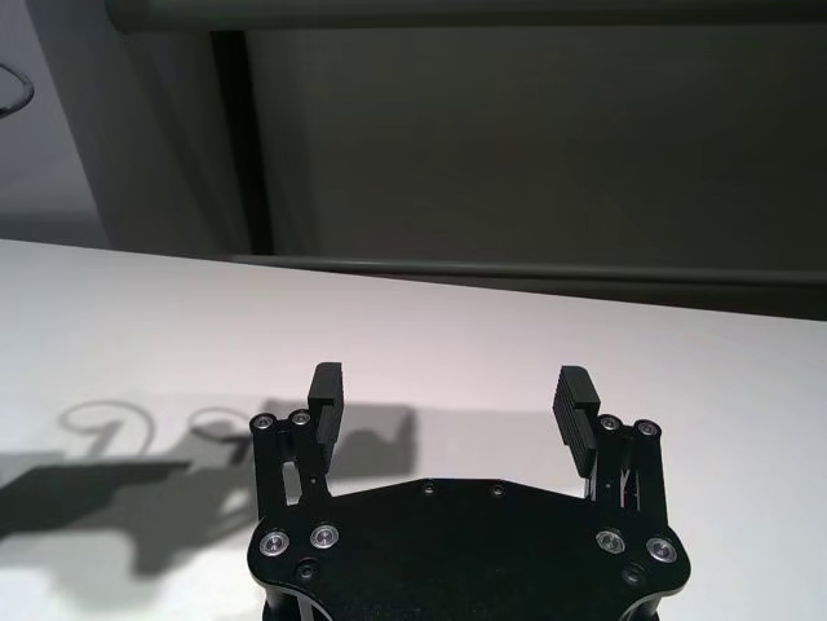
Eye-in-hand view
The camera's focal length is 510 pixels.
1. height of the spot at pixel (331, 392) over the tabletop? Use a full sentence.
The spot at pixel (331, 392) is 11.8 centimeters above the tabletop.
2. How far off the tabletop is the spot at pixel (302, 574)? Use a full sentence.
The spot at pixel (302, 574) is 12.2 centimeters above the tabletop.
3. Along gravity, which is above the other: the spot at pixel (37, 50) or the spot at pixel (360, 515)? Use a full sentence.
Of the spot at pixel (37, 50) and the spot at pixel (360, 515), the spot at pixel (37, 50) is higher.
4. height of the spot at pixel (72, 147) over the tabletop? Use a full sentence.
The spot at pixel (72, 147) is 9.5 centimeters above the tabletop.
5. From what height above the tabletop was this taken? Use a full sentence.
The lens's height over the tabletop is 21.6 centimeters.
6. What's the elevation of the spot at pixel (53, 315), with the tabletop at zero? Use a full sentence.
Relative to the tabletop, the height of the spot at pixel (53, 315) is 0.0 centimeters.
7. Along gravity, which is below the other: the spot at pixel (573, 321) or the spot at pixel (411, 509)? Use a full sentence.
Of the spot at pixel (573, 321) and the spot at pixel (411, 509), the spot at pixel (573, 321) is lower.
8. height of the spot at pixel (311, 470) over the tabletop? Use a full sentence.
Relative to the tabletop, the height of the spot at pixel (311, 470) is 11.6 centimeters.
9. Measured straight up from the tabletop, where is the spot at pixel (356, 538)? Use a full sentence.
Relative to the tabletop, the height of the spot at pixel (356, 538) is 12.4 centimeters.
